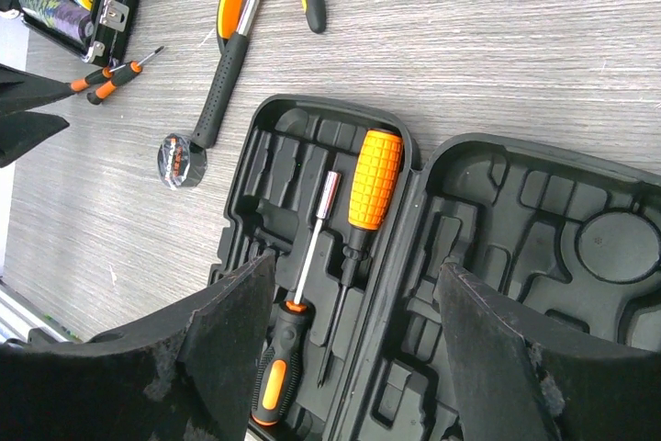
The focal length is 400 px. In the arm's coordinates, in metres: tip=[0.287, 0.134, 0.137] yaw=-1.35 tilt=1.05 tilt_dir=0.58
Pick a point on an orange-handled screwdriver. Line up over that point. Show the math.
Orange-handled screwdriver: pixel (375, 176)
Going straight down, the gripper lands at: (459, 260)
Offset right in the image: about -0.041 m
Offset up in the image: about 0.051 m
Image right, in the arm's axes = (cos(yaw), sin(yaw)) = (cos(-1.35), sin(-1.35)) = (0.219, -0.976)
Image up, in the arm's axes = (-sin(yaw), cos(yaw)) = (0.976, 0.219)
Move = offset right * image right + offset up * image up = -0.041 * (0.219, -0.976) + 0.051 * (0.976, 0.219) = (0.041, 0.051) m
Target = tip + move = (0.287, 0.134) + (0.041, 0.051) = (0.328, 0.185) m
Length of the move = sqrt(0.041^2 + 0.051^2) = 0.065 m
Lined up before moving (within 0.02 m)? 0.065 >= 0.02, so no
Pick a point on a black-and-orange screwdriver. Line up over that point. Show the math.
Black-and-orange screwdriver: pixel (129, 71)
Going straight down, the gripper lands at: (459, 260)
Offset right in the image: about -0.366 m
Offset up in the image: about 0.203 m
Image right, in the arm's axes = (cos(yaw), sin(yaw)) = (cos(-1.35), sin(-1.35)) = (0.219, -0.976)
Image up, in the arm's axes = (-sin(yaw), cos(yaw)) = (0.976, 0.219)
Move = offset right * image right + offset up * image up = -0.366 * (0.219, -0.976) + 0.203 * (0.976, 0.219) = (0.118, 0.402) m
Target = tip + move = (0.287, 0.134) + (0.118, 0.402) = (0.405, 0.536) m
Length of the move = sqrt(0.118^2 + 0.402^2) = 0.419 m
Lined up before moving (within 0.02 m)? 0.419 >= 0.02, so no
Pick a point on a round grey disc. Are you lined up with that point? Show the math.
Round grey disc: pixel (619, 241)
Going straight down, the gripper lands at: (459, 260)
Offset right in the image: about 0.088 m
Offset up in the image: about 0.011 m
Image right, in the arm's axes = (cos(yaw), sin(yaw)) = (cos(-1.35), sin(-1.35)) = (0.219, -0.976)
Image up, in the arm's axes = (-sin(yaw), cos(yaw)) = (0.976, 0.219)
Move = offset right * image right + offset up * image up = 0.088 * (0.219, -0.976) + 0.011 * (0.976, 0.219) = (0.030, -0.083) m
Target = tip + move = (0.287, 0.134) + (0.030, -0.083) = (0.317, 0.051) m
Length of the move = sqrt(0.030^2 + (-0.083)^2) = 0.088 m
Lined up (within 0.02 m)? 0.088 >= 0.02, so no
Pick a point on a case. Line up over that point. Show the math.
Case: pixel (586, 234)
Going straight down, the gripper lands at: (459, 260)
Offset right in the image: about 0.074 m
Offset up in the image: about 0.014 m
Image right, in the arm's axes = (cos(yaw), sin(yaw)) = (cos(-1.35), sin(-1.35)) = (0.219, -0.976)
Image up, in the arm's axes = (-sin(yaw), cos(yaw)) = (0.976, 0.219)
Move = offset right * image right + offset up * image up = 0.074 * (0.219, -0.976) + 0.014 * (0.976, 0.219) = (0.030, -0.069) m
Target = tip + move = (0.287, 0.134) + (0.030, -0.069) = (0.317, 0.065) m
Length of the move = sqrt(0.030^2 + (-0.069)^2) = 0.075 m
Lined up before moving (within 0.02 m)? 0.075 >= 0.02, so no
